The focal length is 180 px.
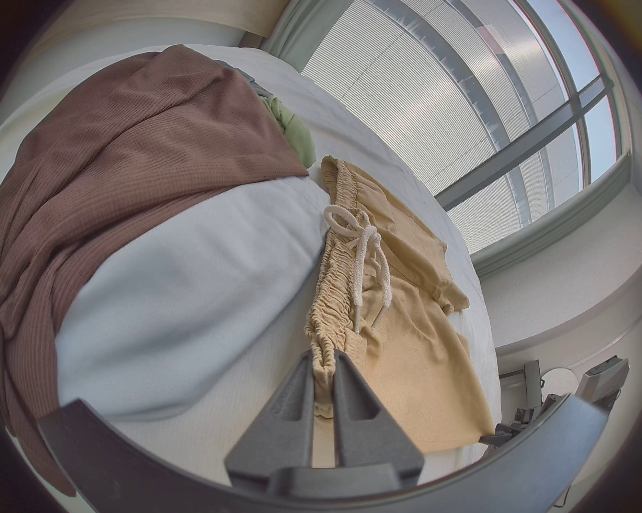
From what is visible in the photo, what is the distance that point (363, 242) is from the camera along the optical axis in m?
0.150

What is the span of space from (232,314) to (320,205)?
128 mm

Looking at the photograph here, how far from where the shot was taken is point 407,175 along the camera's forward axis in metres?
0.756

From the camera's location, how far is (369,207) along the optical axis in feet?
0.685

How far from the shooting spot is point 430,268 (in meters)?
0.248

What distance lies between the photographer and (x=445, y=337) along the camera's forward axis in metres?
0.235

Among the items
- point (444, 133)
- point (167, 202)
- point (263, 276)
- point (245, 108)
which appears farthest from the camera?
point (444, 133)

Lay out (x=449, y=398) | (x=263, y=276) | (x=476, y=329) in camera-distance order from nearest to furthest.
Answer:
1. (x=263, y=276)
2. (x=449, y=398)
3. (x=476, y=329)

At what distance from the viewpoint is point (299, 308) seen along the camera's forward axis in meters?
0.147

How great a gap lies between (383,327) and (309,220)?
0.428 ft

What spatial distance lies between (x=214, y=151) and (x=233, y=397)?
0.178 meters

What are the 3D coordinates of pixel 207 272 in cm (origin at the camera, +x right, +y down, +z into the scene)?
(-6.1, 0.8, 8.4)

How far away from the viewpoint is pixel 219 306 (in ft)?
0.297

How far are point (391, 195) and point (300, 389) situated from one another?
0.397 m

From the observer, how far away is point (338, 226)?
156mm

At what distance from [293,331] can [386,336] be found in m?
0.099

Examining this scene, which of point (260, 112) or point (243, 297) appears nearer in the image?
point (243, 297)

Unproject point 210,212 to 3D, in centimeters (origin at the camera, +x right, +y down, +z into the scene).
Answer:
(-6.4, -2.6, 9.1)

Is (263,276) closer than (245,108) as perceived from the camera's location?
Yes

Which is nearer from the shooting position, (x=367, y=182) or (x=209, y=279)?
(x=209, y=279)

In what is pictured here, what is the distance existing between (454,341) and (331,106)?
79.9cm

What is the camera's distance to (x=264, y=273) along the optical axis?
11.8 centimetres

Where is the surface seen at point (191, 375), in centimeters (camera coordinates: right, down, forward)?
(-7.1, 6.4, 7.0)
